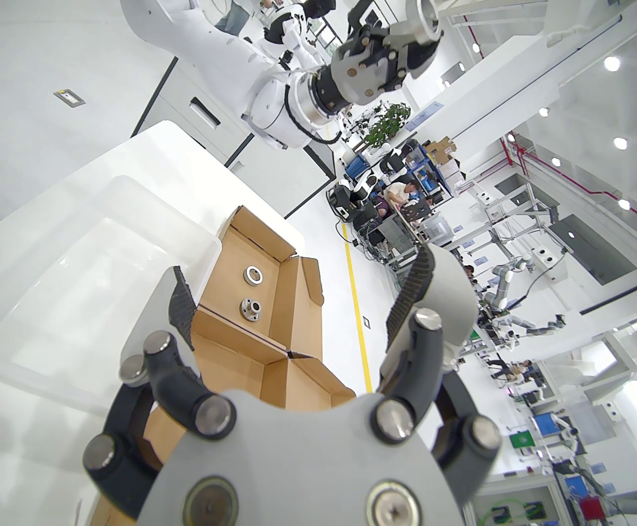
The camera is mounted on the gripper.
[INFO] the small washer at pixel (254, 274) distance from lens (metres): 0.62
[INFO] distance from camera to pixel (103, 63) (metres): 1.85
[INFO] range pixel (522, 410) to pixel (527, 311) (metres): 2.69
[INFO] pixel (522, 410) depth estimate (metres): 5.28
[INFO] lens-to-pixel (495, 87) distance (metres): 3.77
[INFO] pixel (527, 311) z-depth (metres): 4.70
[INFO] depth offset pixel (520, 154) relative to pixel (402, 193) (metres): 1.51
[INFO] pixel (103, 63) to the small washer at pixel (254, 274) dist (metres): 2.57
